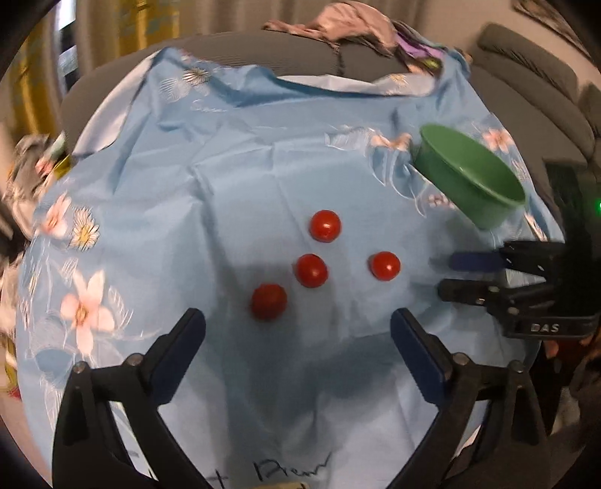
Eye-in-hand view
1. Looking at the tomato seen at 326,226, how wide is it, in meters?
~0.031 meters
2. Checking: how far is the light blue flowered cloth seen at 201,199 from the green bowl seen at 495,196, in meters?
~0.342 meters
